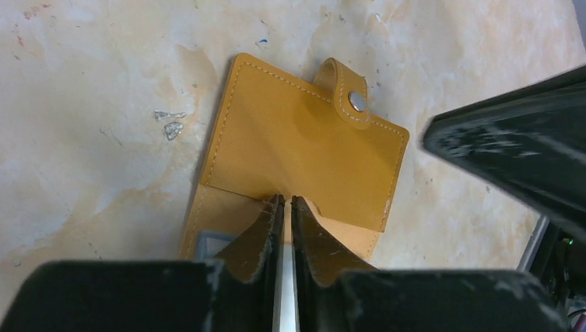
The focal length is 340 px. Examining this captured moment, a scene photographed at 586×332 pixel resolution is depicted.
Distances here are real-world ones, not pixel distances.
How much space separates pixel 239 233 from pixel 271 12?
102mm

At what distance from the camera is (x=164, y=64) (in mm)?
128

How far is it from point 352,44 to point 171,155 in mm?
116

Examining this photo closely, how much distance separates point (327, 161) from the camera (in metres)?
0.164

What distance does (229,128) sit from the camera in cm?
14.0

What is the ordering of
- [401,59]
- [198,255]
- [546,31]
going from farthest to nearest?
[546,31]
[401,59]
[198,255]

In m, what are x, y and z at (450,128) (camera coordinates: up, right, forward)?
(0.014, 0.060, 0.129)

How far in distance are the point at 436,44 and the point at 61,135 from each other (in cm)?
22.6

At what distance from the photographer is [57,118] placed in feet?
0.356

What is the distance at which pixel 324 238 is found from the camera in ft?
0.318

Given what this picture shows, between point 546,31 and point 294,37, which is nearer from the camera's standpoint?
point 294,37

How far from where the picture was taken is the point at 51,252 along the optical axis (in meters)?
0.107

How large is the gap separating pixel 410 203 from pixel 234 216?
121 millimetres

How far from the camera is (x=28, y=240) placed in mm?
104

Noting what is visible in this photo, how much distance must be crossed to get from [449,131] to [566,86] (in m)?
0.039

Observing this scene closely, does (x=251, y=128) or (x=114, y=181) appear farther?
(x=251, y=128)

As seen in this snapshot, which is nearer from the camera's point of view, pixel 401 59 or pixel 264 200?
pixel 264 200

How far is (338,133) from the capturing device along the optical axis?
166mm

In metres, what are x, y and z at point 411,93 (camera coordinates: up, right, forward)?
(0.046, 0.075, 0.214)

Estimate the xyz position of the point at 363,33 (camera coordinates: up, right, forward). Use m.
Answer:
(0.075, 0.040, 0.190)

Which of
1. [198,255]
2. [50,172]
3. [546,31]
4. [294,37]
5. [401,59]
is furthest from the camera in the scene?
[546,31]

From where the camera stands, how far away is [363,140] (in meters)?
0.173

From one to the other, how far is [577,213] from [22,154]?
19.2 cm
